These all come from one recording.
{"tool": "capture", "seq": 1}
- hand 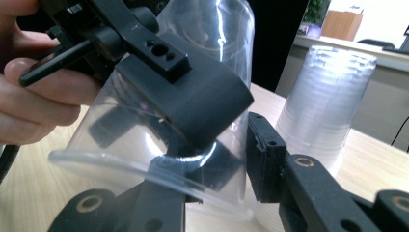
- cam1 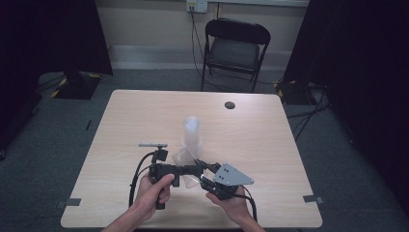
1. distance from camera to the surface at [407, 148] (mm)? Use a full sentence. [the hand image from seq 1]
The depth of the surface at [407, 148] is 1148mm.
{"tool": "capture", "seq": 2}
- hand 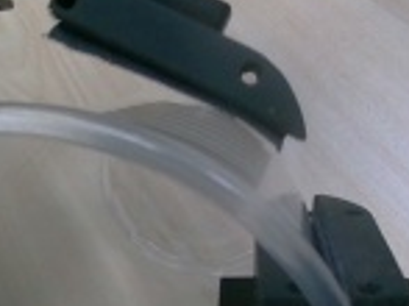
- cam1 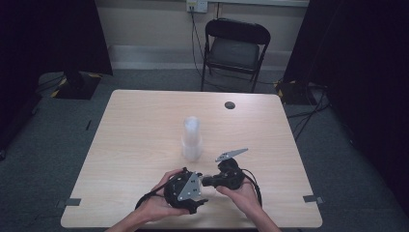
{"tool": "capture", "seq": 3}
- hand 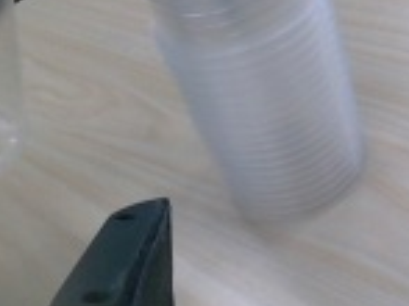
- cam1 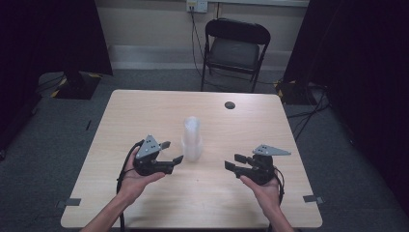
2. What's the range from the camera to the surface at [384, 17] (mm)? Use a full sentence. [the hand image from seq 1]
The range from the camera to the surface at [384, 17] is 1722mm.
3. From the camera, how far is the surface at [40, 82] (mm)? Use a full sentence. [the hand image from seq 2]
Measured from the camera, the surface at [40, 82] is 286mm away.
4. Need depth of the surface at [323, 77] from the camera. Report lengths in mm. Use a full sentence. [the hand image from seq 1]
The camera sees the surface at [323, 77] at a depth of 167mm.
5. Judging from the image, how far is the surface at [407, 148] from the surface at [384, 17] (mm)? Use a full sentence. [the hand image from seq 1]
The surface at [407, 148] and the surface at [384, 17] are 1199mm apart.
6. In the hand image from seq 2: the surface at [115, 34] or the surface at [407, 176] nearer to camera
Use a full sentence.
Looking at the surface at [115, 34] and the surface at [407, 176], the camera sits closer to the surface at [115, 34].
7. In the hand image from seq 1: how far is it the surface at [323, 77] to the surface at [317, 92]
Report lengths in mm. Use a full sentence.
The surface at [317, 92] lies at a distance from the surface at [323, 77] of about 12mm.
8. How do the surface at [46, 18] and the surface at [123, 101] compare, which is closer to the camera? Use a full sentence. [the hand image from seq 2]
Of the surface at [46, 18] and the surface at [123, 101], the camera is closer to the surface at [123, 101].
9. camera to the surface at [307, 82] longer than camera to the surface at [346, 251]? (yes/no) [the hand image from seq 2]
yes
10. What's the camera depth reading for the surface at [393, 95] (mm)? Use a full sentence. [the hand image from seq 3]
The z-distance from the camera to the surface at [393, 95] is 306mm.
